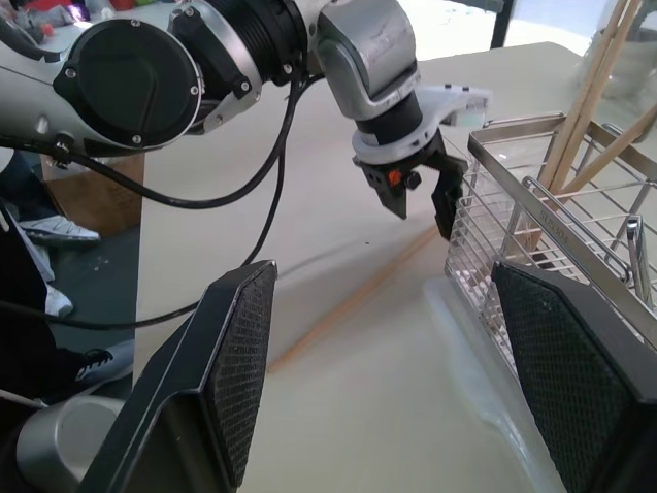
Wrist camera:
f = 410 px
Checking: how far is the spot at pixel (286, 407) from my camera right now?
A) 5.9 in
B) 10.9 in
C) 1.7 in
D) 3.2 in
B
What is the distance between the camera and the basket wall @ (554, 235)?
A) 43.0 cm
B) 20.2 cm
B
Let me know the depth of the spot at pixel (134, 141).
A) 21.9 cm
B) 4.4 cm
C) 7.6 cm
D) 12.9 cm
A
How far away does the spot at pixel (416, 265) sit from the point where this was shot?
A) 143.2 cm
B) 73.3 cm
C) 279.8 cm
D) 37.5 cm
D
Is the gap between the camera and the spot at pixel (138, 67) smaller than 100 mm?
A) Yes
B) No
B
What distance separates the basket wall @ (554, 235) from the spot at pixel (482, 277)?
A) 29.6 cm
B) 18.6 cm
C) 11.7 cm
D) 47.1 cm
C
